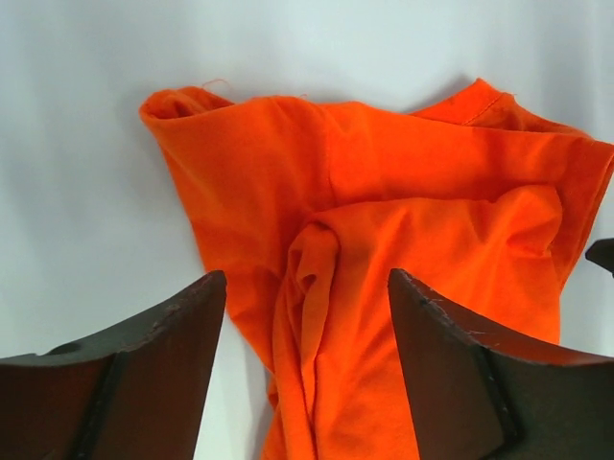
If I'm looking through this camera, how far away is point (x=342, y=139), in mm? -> 172 millimeters
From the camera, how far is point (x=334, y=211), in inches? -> 6.6 inches
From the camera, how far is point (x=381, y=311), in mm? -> 175 millimeters
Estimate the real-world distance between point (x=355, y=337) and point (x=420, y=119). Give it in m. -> 0.124 meters
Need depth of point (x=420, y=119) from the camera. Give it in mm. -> 208 millimeters
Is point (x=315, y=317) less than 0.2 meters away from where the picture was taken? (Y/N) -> Y
